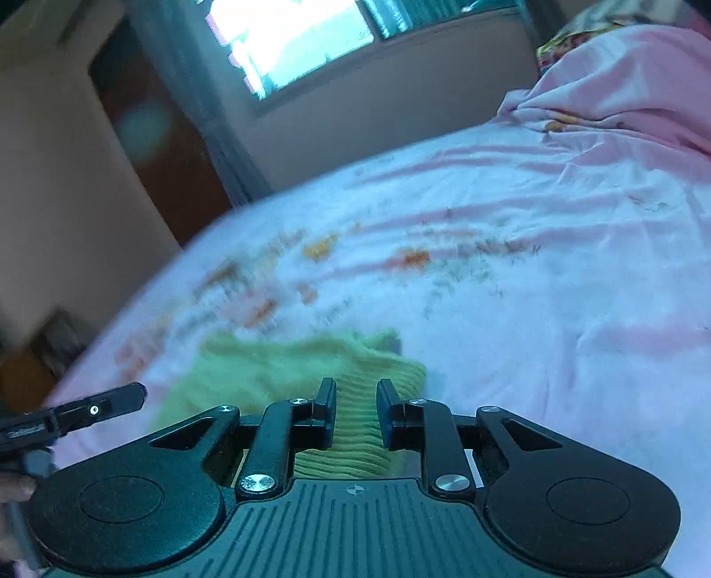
The distance from the camera to the spot at pixel 140,280 comes out to 2.17m.
The z-distance from the camera to the spot at pixel 149,167 is 2.00m.
The distance of the spot at pixel 140,280 from the spot at pixel 149,167 is about 0.87m.
Seen from the camera, of the spot at pixel 88,250 and the spot at pixel 256,531 the further one is the spot at pixel 88,250.
